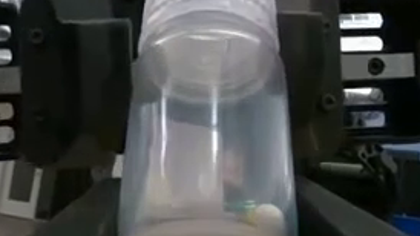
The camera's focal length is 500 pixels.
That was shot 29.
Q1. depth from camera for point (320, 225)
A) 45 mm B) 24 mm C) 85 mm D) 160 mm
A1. C)

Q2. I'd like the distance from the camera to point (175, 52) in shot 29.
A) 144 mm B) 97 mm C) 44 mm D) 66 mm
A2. B)

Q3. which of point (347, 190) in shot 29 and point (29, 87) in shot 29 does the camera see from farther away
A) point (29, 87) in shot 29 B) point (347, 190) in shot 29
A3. B)

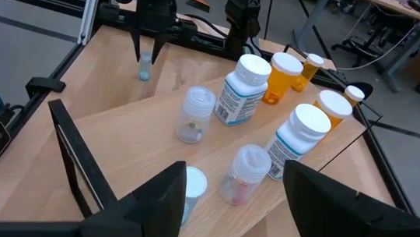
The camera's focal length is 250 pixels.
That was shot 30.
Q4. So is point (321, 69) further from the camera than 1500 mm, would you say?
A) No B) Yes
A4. A)

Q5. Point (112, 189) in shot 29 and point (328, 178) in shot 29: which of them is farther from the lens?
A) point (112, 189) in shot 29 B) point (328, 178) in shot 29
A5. B)

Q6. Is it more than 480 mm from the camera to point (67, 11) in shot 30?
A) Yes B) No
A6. A)

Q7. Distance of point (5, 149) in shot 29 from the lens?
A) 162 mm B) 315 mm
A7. A)

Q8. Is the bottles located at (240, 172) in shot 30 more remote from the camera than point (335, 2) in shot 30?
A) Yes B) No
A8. B)

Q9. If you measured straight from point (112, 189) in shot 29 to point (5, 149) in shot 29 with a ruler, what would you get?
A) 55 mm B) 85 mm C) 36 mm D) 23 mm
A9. B)

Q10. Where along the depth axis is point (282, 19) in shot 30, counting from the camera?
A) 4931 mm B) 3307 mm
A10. B)

